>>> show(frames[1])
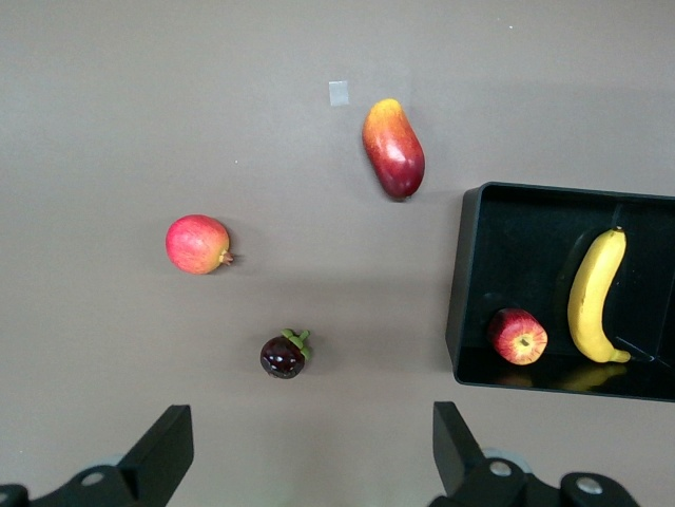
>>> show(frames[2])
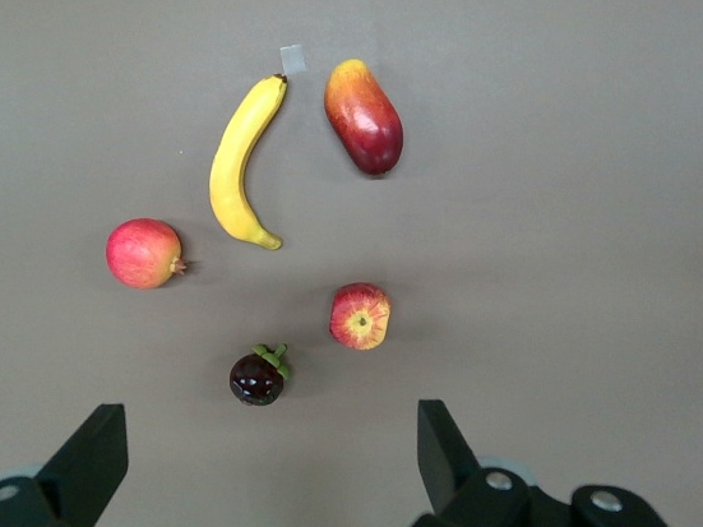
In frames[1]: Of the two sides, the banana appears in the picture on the right.
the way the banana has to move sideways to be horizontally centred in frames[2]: right.
